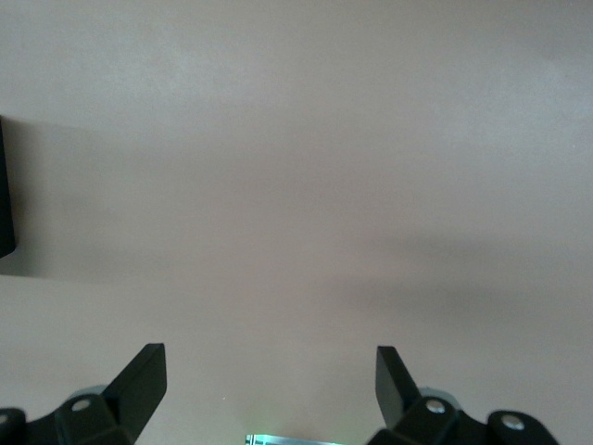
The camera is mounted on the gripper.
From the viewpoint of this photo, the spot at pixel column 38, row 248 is 59 centimeters away.
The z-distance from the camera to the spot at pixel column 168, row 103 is 53 centimeters.
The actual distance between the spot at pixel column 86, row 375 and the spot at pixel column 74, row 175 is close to 36 centimeters.
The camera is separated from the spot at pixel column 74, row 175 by 56 centimeters.
